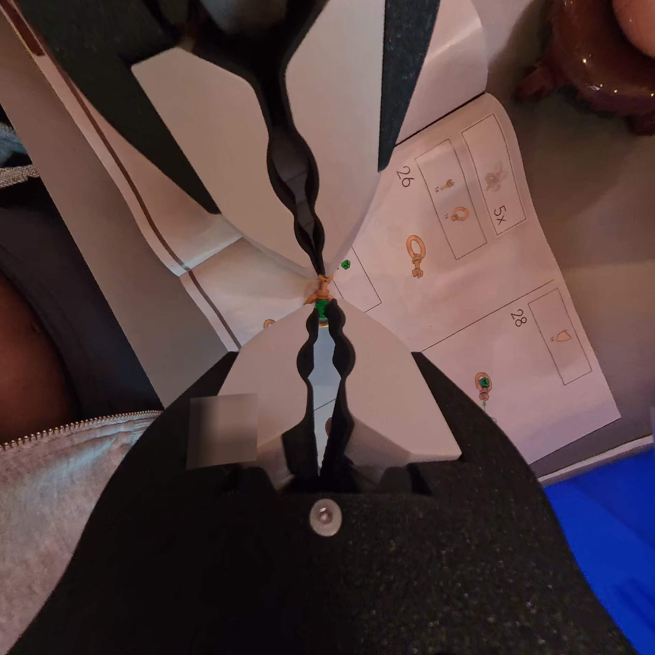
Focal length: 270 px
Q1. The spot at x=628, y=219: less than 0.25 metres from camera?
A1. yes

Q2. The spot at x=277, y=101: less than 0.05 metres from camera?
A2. no

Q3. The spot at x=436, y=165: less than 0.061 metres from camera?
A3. no

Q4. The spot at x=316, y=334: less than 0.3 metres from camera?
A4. yes

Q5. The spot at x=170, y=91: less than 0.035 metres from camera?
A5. no

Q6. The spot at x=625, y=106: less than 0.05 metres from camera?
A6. no

